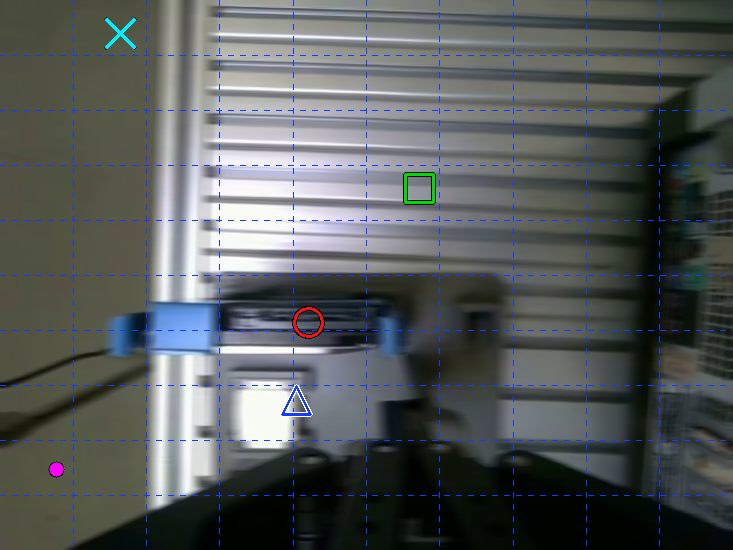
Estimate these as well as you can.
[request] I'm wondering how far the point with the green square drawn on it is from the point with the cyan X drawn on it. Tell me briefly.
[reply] Around 1.196 meters, point to point.
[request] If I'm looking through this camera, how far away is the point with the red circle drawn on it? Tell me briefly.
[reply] The depth is 0.185 meters.
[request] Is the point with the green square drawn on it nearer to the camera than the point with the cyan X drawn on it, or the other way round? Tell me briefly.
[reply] The point with the green square drawn on it.
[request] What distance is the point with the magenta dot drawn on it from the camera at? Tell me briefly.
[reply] It's 1.167 meters away.
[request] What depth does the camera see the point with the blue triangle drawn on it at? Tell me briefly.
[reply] The depth is 0.322 meters.
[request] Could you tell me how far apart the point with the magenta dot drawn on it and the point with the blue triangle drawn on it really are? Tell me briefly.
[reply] approx 1.215 meters
